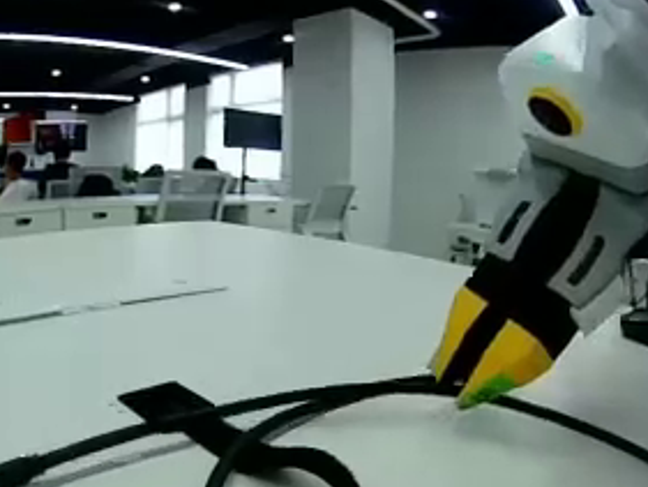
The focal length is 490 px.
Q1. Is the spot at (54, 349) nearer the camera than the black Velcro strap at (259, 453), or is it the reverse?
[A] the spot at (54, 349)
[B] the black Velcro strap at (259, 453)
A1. B

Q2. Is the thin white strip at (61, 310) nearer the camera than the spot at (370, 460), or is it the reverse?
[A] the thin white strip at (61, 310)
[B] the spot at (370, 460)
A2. B

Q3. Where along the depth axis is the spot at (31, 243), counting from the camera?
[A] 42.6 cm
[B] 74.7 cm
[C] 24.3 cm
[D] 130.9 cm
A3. B

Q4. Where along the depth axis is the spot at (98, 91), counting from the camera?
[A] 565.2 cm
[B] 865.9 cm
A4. A

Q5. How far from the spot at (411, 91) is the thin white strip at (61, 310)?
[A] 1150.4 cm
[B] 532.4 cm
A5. B

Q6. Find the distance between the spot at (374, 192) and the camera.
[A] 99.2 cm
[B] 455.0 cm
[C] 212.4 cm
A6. B

